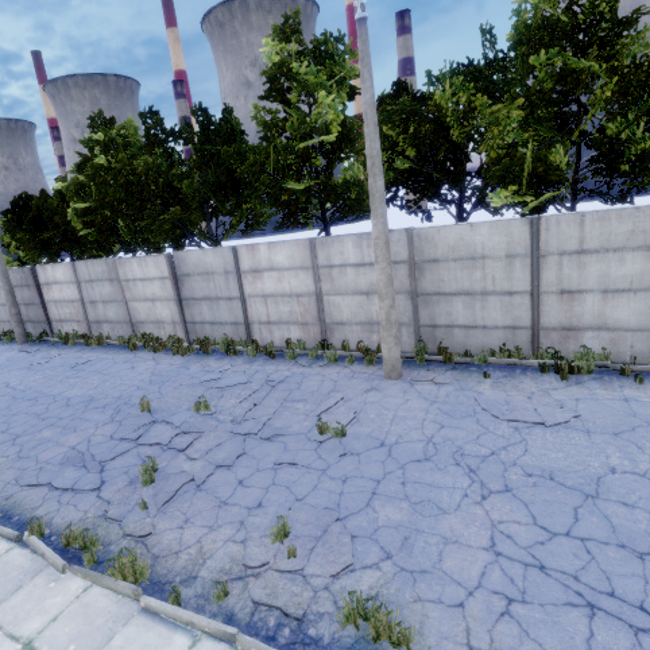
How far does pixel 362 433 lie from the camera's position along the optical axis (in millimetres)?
9190

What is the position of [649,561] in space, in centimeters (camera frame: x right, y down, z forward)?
(391, 286, 571)

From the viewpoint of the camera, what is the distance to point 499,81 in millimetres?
13459

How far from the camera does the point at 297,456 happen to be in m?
8.52

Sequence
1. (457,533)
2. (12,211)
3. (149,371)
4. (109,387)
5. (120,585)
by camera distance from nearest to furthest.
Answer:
(120,585), (457,533), (109,387), (149,371), (12,211)

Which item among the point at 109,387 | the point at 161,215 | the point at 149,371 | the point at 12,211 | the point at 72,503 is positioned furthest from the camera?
the point at 12,211

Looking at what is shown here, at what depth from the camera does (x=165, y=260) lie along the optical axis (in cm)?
1591

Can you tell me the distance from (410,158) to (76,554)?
50.3 ft

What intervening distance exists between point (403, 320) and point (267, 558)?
8289 millimetres

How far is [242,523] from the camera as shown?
6912 millimetres

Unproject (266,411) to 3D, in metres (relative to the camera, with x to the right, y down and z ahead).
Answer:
(-1.46, 2.09, 10.50)

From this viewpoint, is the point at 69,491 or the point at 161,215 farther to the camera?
the point at 161,215

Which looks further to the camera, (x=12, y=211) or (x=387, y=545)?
(x=12, y=211)

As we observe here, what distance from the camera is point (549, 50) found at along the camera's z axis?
12024 millimetres

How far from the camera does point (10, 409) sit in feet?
41.0

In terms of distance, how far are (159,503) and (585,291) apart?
10.5m

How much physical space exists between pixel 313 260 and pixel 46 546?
9.76m

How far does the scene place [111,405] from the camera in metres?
12.0

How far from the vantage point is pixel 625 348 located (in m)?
11.0

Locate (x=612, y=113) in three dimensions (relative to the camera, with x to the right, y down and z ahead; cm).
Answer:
(804, -597, 1263)

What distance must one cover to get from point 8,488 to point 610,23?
62.2 feet

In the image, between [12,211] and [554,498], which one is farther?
[12,211]

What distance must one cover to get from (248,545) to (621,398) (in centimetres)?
806
